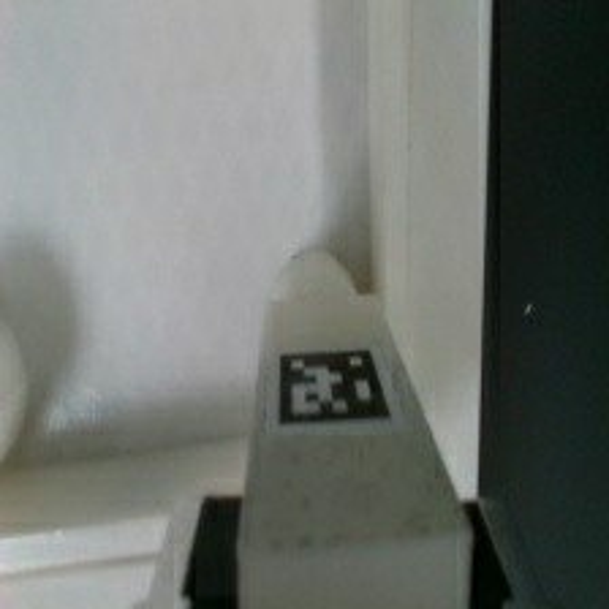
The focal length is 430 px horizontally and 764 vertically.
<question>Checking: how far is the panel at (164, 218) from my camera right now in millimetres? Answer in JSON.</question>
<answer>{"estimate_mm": 140}</answer>
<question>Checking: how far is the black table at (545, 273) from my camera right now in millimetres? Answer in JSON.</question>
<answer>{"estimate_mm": 151}</answer>
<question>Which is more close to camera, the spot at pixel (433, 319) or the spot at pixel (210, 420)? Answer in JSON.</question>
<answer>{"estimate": "spot at pixel (433, 319)"}</answer>
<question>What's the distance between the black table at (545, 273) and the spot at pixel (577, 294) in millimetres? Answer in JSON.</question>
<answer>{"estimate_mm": 14}</answer>
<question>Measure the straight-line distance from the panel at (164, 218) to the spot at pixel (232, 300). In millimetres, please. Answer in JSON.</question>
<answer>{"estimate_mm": 26}</answer>
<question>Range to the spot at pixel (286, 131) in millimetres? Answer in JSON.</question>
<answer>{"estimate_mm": 138}</answer>
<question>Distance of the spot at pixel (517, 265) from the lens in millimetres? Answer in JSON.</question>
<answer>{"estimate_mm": 150}</answer>
